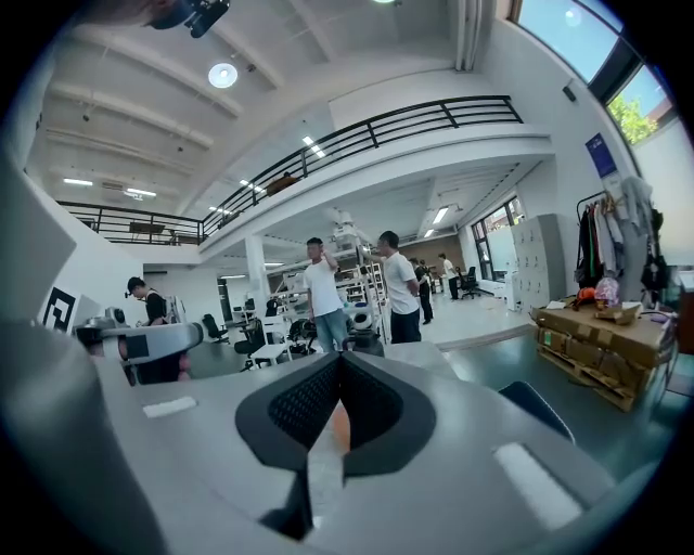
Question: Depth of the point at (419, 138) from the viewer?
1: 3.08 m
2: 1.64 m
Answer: 2

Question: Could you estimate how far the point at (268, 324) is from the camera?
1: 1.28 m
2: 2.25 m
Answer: 2

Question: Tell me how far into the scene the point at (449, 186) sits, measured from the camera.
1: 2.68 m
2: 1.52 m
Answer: 1

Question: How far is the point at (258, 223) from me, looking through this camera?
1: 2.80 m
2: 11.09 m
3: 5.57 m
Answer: 1

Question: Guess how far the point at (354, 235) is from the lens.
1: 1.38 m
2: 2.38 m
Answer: 2

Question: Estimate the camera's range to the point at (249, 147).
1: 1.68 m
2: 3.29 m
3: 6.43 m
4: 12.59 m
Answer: 2

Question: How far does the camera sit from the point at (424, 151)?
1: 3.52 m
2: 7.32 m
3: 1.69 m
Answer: 3

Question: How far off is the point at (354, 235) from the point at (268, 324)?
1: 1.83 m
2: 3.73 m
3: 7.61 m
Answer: 1

